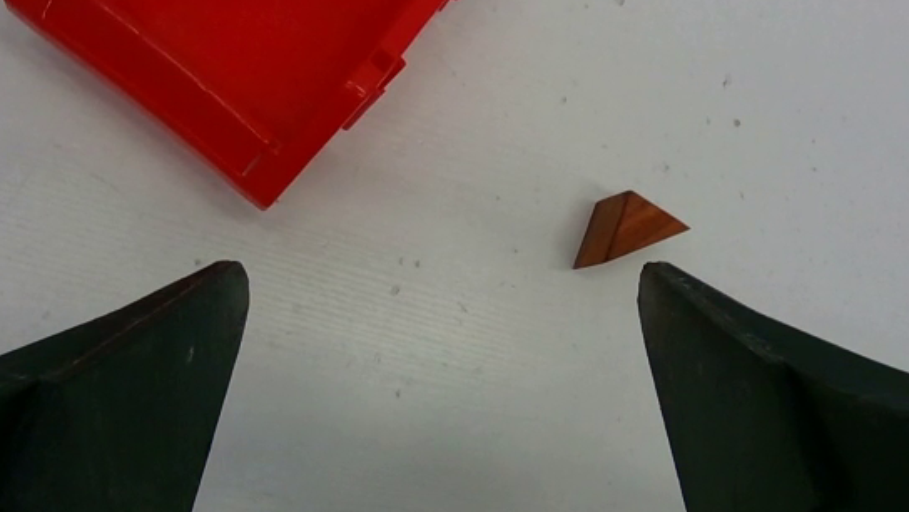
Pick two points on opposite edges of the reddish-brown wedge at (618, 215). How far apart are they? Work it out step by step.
Actual size: about 3.1 cm
Edges: (611, 196), (632, 251)
Size in the image = sqrt((632 - 611)^2 + (251 - 196)^2) = 59 px
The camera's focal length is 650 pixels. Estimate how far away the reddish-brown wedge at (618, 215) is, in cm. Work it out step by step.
Depth = focal length * actual size / size in the image = 650 * 3.1 / 59 = 34.2 cm
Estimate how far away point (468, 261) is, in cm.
31.4
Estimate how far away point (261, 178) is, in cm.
24.6
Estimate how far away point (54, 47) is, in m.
0.257
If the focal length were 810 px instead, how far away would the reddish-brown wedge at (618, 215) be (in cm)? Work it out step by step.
Depth = focal length * actual size / size in the image = 810 * 3.1 / 59 = 42.6 cm
